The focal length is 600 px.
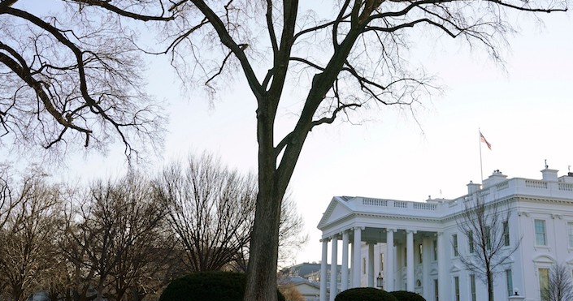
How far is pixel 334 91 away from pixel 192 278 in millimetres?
6367

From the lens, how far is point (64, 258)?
44.4m

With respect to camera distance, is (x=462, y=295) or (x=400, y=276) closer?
(x=462, y=295)

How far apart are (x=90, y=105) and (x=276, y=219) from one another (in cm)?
596

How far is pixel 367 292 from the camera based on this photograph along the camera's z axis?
18603mm

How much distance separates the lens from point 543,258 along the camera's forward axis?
38534mm

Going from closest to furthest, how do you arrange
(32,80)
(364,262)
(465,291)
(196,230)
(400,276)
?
1. (32,80)
2. (196,230)
3. (465,291)
4. (400,276)
5. (364,262)

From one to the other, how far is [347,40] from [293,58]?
2161 millimetres

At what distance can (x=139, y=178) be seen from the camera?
3897 cm

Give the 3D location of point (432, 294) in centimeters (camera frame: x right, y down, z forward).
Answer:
(1221, 1200, 4907)

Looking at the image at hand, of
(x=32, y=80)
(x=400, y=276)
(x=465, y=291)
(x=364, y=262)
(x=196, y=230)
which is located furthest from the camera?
(x=364, y=262)

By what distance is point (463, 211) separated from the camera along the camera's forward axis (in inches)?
1729

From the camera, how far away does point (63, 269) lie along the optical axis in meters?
45.5

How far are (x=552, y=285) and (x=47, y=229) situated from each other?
3328 centimetres

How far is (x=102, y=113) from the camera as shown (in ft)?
52.4

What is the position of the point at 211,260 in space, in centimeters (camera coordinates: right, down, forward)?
(-442, 658, 3676)

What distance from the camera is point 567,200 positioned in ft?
131

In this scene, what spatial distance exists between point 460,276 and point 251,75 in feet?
116

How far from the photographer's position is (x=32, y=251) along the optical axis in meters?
40.7

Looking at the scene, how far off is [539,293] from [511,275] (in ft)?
7.26

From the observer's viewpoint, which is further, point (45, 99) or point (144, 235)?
point (144, 235)

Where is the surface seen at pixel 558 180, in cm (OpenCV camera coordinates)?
(1968, 220, 4140)

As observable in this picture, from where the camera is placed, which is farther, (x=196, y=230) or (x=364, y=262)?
(x=364, y=262)
